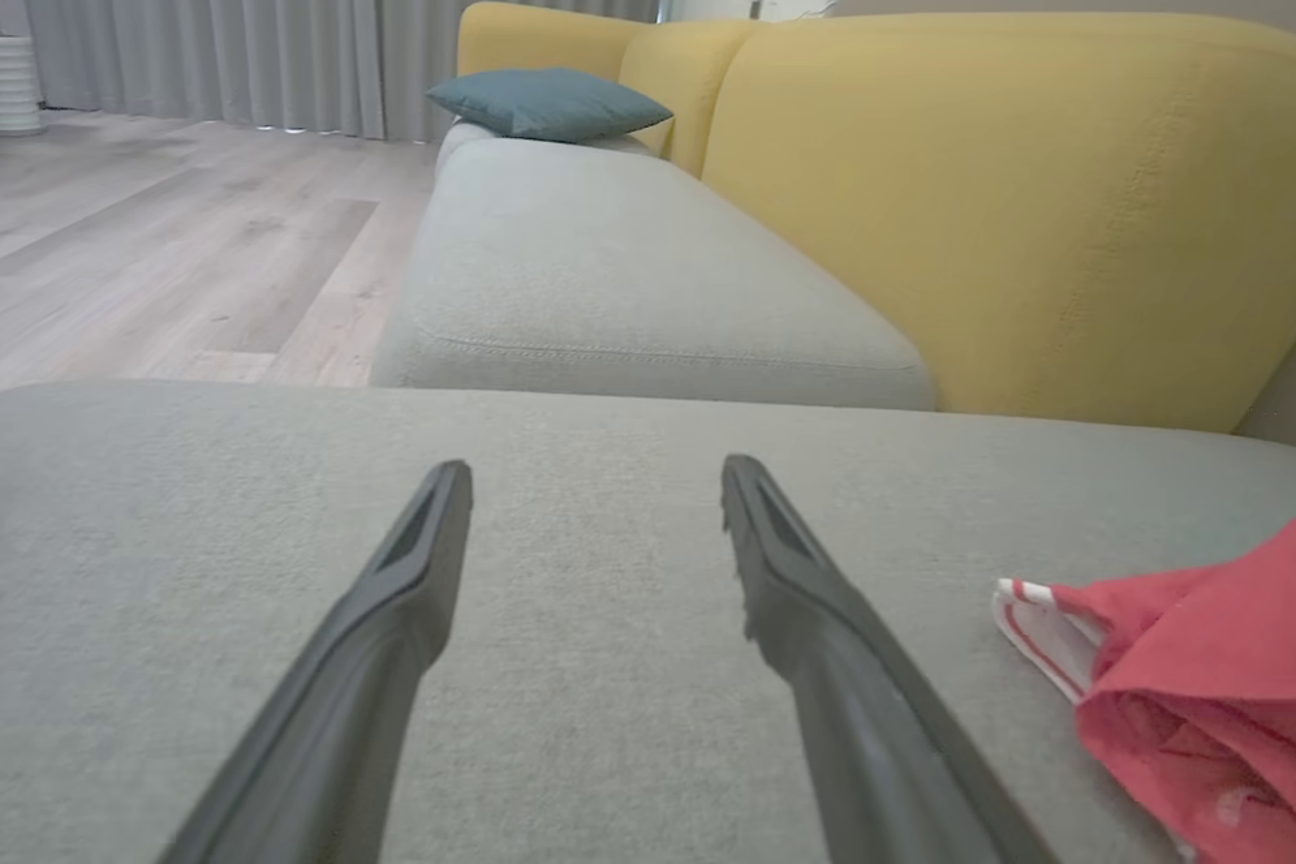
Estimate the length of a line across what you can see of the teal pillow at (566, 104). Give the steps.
Real size ≈ 65.2 cm
Edge pixels: (427, 94), (671, 113)
Apparent size = √((671 - 427)² + (113 - 94)²) = 245 px
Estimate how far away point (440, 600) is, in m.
0.084
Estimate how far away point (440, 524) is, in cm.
8.8
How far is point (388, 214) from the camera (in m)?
2.091
